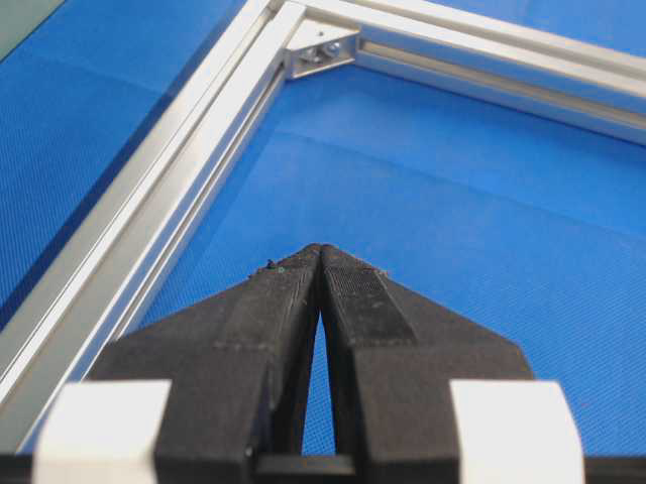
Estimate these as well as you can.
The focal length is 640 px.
Camera-to-pixel column 61, row 293 range? Roughly is fine.
216 millimeters
Camera-to-pixel column 474, row 109 range? Roughly is fine.
326 millimeters
Camera-to-pixel column 255, row 264 range? Roughly is fine.
261 millimeters
Camera-to-pixel column 316, row 425 range? Roughly is fine.
220 millimeters
Camera-to-pixel column 412, row 361 range? Roughly is fine.
73 millimeters
Camera-to-pixel column 432, row 161 range? Roughly is fine.
302 millimeters
Checking: how far is pixel column 446, row 433 from pixel column 474, row 109? Roughly is fine.
285 millimeters
For this image, determine the depth of pixel column 446, row 433. Roughly is fine.
63 millimeters
